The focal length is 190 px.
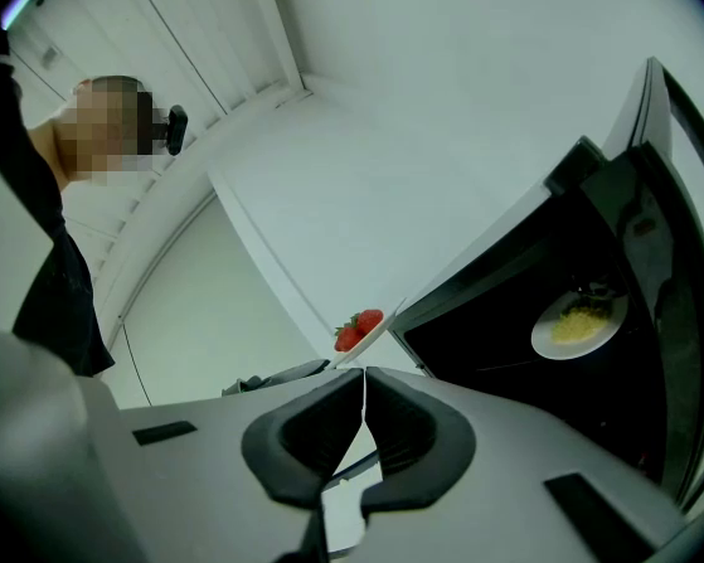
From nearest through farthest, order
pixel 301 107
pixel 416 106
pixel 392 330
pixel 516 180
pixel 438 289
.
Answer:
pixel 438 289, pixel 392 330, pixel 516 180, pixel 416 106, pixel 301 107

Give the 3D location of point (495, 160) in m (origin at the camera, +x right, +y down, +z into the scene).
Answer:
(0.568, -0.489, 0.559)

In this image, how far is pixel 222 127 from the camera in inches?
43.27

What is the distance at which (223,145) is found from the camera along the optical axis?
118.0 centimetres

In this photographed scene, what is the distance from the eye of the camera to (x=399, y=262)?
78.4cm

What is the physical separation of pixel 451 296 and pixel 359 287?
59.5 centimetres

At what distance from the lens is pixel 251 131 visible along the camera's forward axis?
3.791 feet

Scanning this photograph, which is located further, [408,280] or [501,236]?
[408,280]

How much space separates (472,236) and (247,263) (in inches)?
47.65

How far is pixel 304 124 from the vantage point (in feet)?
3.487

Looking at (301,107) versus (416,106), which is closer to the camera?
(416,106)

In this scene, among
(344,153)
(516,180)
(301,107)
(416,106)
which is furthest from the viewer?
(301,107)

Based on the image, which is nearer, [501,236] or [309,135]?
[501,236]

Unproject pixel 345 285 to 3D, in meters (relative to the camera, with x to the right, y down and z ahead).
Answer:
(-0.027, 0.016, 0.811)

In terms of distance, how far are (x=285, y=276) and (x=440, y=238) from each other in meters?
0.717

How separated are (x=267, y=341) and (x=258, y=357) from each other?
104 mm

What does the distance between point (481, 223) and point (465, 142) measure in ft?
1.205

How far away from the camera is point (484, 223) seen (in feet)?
2.366

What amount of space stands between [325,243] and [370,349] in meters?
0.502

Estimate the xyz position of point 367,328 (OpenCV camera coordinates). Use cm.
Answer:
(2.0, 6.2, 24.9)

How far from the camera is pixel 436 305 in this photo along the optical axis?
0.238m

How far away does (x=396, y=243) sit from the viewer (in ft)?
2.626

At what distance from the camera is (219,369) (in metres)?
0.987
